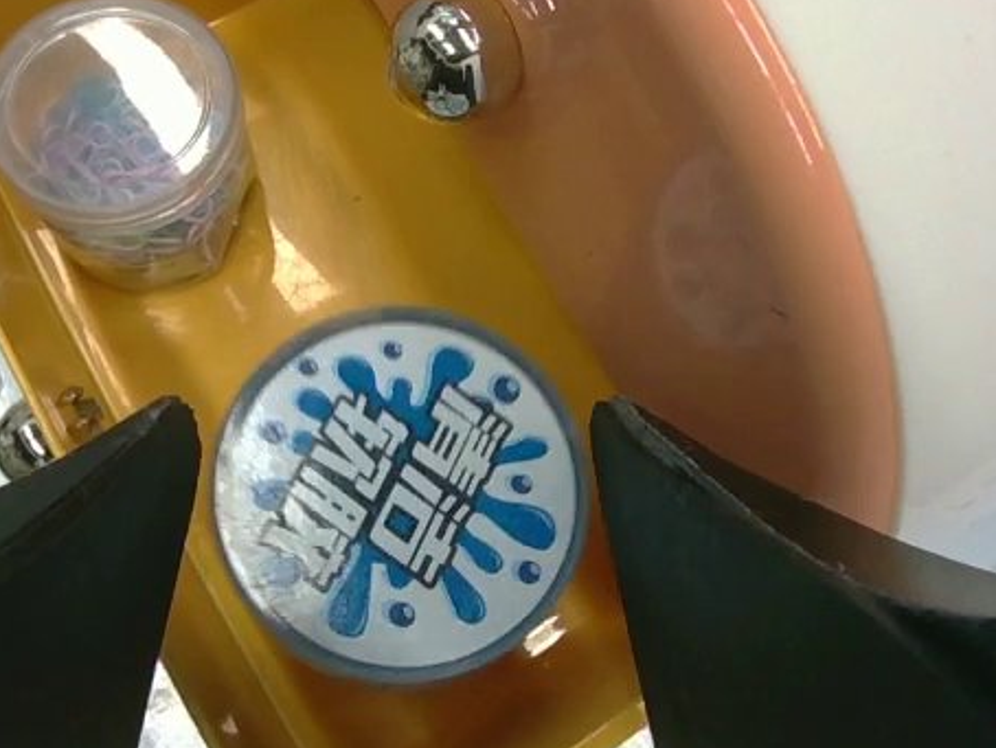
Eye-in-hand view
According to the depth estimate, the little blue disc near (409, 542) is 13.9 cm from the camera.
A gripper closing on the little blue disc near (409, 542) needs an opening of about 6.0 cm.
